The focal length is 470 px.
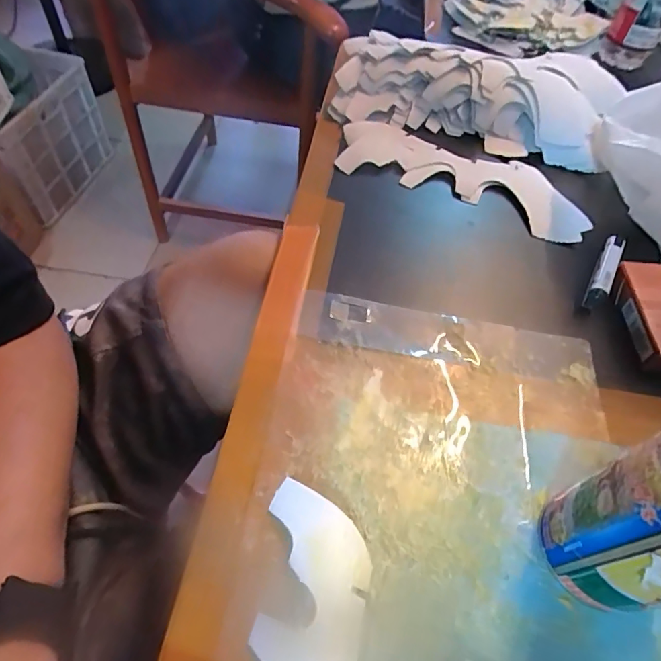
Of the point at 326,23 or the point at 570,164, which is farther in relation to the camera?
the point at 326,23

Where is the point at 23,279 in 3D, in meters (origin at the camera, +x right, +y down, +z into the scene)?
(-0.201, -0.033, 0.307)

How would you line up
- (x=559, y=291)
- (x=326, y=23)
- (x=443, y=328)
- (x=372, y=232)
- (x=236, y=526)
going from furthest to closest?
(x=326, y=23) → (x=372, y=232) → (x=559, y=291) → (x=443, y=328) → (x=236, y=526)

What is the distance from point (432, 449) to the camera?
0.962 feet

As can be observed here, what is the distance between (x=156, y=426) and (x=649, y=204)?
17.32 inches

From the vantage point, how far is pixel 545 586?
25.3 cm

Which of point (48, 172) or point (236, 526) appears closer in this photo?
point (236, 526)

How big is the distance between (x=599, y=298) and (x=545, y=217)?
3.84 inches

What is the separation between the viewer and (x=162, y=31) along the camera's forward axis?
1.162m

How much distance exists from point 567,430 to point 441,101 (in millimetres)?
358

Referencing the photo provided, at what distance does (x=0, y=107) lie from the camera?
1.126 m

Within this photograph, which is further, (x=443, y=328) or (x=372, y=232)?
(x=372, y=232)

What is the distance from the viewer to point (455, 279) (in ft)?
1.392

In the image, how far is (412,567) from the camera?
253mm

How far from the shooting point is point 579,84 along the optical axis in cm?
50.2

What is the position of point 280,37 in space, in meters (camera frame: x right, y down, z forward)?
(-0.103, -0.605, 0.970)

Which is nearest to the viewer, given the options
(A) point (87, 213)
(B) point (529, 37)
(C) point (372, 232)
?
(C) point (372, 232)

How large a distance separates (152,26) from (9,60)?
1.697 feet

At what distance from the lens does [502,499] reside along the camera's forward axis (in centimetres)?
28.0

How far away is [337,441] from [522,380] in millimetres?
140

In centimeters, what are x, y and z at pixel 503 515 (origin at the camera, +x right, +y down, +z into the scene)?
(10.1, 10.8, 27.3)

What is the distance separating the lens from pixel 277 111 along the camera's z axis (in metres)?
1.126

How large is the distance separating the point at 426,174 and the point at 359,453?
0.287 m
